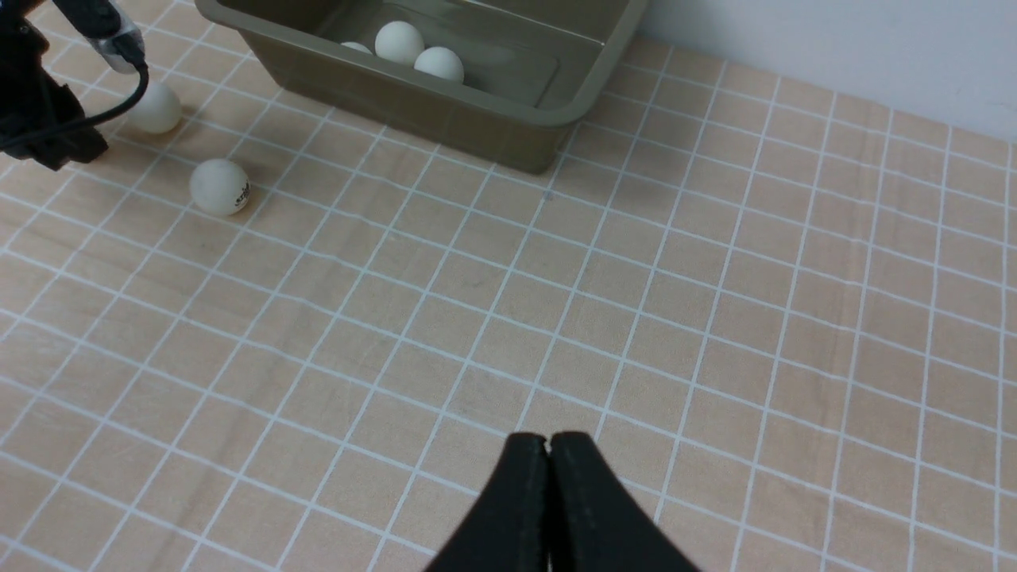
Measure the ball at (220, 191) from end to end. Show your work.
Actual span: about 4.0 cm
Edge pixels: (220, 159), (220, 215)
Apparent span = 215 - 159 = 56 px
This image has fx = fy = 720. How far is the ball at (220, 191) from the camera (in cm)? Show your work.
Distance from the camera = focal length * actual span / apparent span = 720 * 4.0 / 56 = 51.4 cm
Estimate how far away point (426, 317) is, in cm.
49.3
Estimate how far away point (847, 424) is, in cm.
46.3
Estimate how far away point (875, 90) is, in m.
0.61
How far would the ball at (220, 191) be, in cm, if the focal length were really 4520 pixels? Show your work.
Distance from the camera = focal length * actual span / apparent span = 4520 * 4.0 / 56 = 322.9 cm
